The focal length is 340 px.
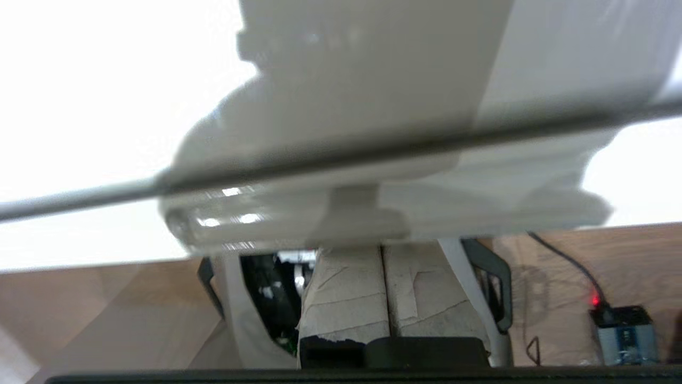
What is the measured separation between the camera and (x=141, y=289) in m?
1.155

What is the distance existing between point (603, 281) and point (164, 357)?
111.2 cm

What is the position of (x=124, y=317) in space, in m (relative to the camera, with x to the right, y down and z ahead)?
(-0.768, 0.430, 1.191)

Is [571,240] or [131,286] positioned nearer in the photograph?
[571,240]

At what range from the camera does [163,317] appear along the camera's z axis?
1134 millimetres

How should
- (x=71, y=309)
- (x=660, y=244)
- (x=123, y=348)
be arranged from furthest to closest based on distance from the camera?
(x=71, y=309) → (x=123, y=348) → (x=660, y=244)

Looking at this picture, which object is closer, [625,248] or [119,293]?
[625,248]

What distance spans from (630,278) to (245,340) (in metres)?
0.802

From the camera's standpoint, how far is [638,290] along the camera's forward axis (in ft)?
2.339

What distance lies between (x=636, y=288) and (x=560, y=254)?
17.1cm

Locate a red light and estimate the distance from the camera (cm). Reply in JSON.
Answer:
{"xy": [595, 301], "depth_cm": 74.8}

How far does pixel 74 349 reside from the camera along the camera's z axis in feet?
3.677

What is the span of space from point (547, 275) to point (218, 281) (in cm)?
69.1

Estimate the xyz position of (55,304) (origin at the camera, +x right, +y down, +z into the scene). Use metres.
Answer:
(-1.148, 0.435, 1.350)

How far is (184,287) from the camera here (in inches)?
42.64

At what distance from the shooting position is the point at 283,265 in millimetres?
645

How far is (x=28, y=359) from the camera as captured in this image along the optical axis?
154.9cm

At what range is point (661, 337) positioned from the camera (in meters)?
0.750
